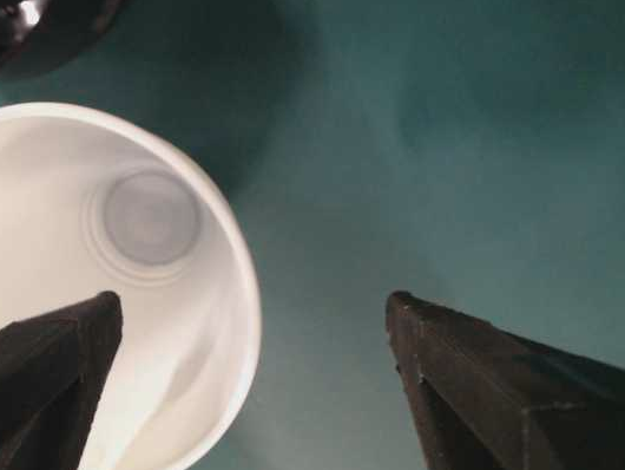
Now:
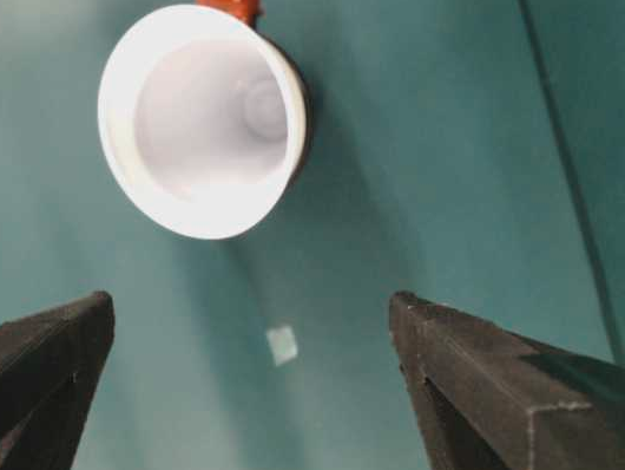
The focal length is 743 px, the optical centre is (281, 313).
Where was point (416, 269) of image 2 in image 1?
[384, 116]
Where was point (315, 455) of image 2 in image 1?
[274, 443]
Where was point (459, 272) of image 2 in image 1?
[461, 106]
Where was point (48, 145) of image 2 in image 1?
out of view
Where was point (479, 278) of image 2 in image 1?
[499, 110]
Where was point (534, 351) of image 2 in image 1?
on the gripper
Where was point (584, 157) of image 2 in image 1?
out of view
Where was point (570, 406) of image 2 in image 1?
on the gripper
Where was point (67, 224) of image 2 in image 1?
out of view
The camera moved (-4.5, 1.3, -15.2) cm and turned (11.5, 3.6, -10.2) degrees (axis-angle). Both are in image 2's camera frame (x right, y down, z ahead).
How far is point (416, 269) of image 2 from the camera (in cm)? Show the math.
Match in image 1: (384, 116)
Lens distortion: small
With the camera's turn undone = (384, 116) rotated by (-11.5, -3.6, 10.2) degrees = (354, 286)
Disparity in x = 354 - 416 = -62 px
Pixels from centre = 354 - 281 = 73 px
Depth = (focal length · move right - pixels from centre · move ahead) / disparity = (743 · (-4.5) - 73 · (-15.2)) / (-62) = (-3343.5 - (-1109.6)) / (-62) = -2233.9 / (-62) = 36.0 cm
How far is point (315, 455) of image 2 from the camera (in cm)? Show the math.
Match in image 1: (274, 443)
Lens distortion: small
With the camera's turn undone = (274, 443) rotated by (-11.5, -3.6, 10.2) degrees = (187, 597)
Disparity in y = 597 - 455 = 142 px
Pixels from centre = 597 - 313 = 284 px
Depth = (focal length · move down - pixels from centre · move ahead) / disparity = (743 · 1.3 - 284 · (-15.2)) / 142 = (965.9 - (-4316.8)) / 142 = 5282.7 / 142 = 37.2 cm
